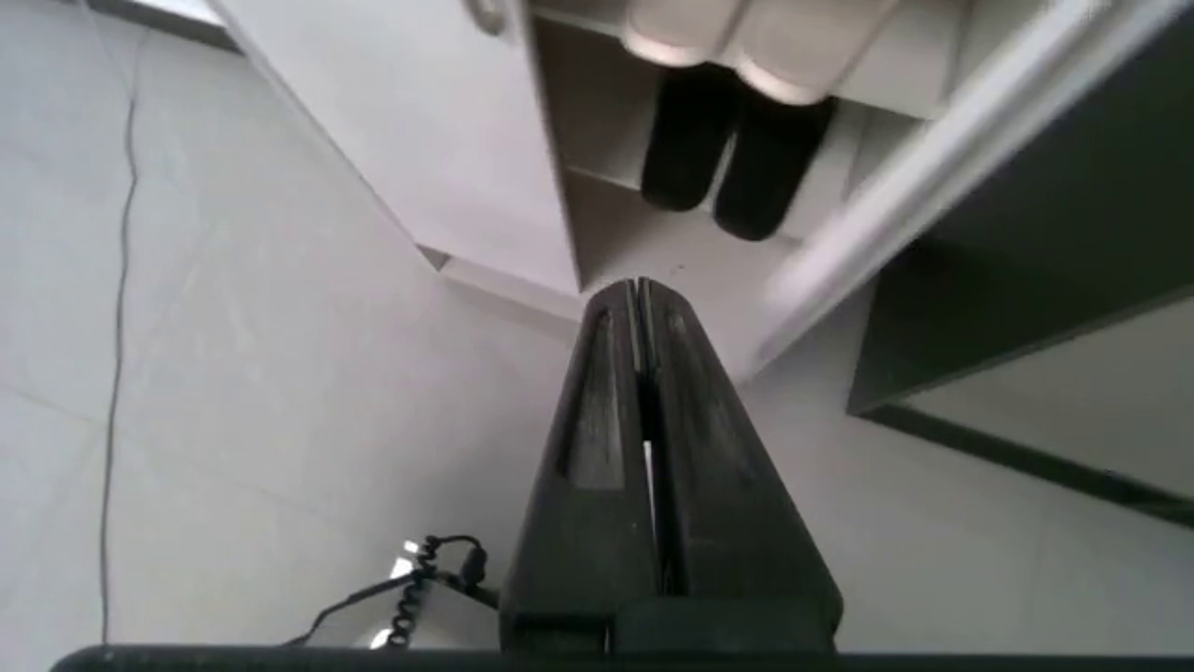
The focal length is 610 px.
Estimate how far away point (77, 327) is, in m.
1.243
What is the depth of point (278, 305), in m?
1.196
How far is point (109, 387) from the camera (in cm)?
121.4
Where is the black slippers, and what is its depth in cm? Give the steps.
Pixel: (687, 150)
Endpoints: (654, 129), (802, 174)
Size in the image = √((802 - 654)² + (174 - 129)²) = 155 px
Actual size ≈ 18.8 cm
Depth = focal length · actual size / size in the image = 610 · 18.8 / 155 = 74.0 cm
